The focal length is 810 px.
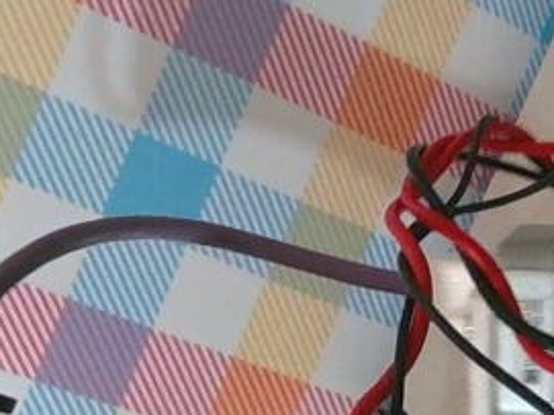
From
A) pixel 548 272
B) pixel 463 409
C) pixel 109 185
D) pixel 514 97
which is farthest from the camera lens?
pixel 514 97

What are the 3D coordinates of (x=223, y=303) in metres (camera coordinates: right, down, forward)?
(-0.052, 0.098, 0.818)

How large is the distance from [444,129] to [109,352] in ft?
1.352

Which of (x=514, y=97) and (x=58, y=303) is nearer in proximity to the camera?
(x=58, y=303)

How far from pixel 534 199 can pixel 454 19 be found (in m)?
0.238

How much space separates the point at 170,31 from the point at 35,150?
168 mm

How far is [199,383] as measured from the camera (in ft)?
2.694

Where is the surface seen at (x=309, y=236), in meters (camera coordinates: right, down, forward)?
(0.035, 0.030, 0.829)

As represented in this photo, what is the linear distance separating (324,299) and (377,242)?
0.270 feet

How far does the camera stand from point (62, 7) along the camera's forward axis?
0.768m

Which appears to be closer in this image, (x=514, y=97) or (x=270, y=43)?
(x=270, y=43)

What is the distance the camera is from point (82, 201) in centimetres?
78.6

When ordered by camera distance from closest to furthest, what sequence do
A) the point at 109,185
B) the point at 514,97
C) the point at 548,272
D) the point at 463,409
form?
the point at 548,272 < the point at 463,409 < the point at 109,185 < the point at 514,97

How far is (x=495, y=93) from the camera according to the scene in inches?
33.62

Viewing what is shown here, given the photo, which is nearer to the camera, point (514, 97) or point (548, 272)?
point (548, 272)

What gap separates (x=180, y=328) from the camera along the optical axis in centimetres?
81.2

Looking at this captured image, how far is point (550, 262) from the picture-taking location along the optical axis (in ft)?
0.572

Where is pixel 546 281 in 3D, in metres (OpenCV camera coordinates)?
(0.061, 0.016, 0.175)

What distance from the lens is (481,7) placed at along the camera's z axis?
84.2 cm

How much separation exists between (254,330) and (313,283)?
78 millimetres

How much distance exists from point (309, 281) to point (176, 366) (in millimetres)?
160

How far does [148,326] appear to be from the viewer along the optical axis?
80.6 centimetres

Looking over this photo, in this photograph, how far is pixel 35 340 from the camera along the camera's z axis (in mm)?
789
